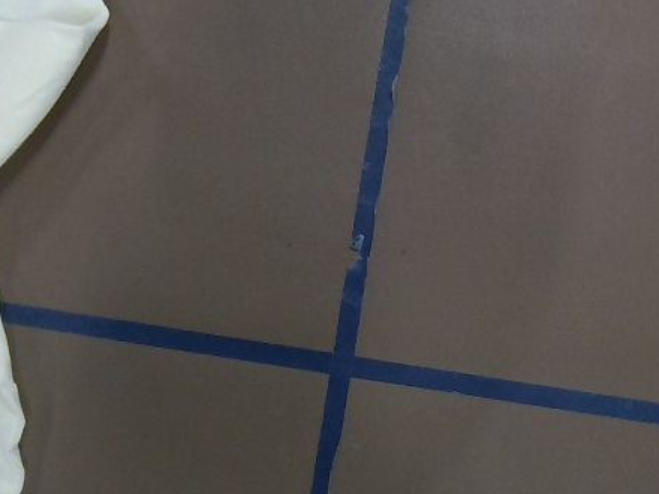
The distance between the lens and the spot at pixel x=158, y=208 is 33.7cm.
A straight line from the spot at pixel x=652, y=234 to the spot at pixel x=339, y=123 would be 15.8cm long.
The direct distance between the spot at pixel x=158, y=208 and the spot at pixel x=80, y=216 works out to 3.8cm.
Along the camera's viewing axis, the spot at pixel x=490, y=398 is 32.3cm out.
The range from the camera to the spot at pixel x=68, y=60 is 33.1cm.
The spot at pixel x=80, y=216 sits 34.0cm from the camera.
